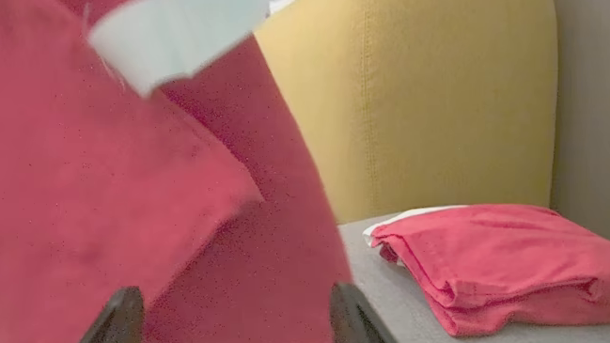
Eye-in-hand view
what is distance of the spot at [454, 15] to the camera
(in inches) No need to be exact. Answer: 26in
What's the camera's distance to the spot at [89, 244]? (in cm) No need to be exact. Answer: 15cm
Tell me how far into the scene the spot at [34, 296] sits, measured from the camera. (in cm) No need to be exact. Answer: 15cm
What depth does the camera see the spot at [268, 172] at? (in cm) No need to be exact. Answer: 16cm
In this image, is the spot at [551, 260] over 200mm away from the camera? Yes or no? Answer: yes
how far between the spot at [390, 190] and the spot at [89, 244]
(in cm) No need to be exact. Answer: 58cm
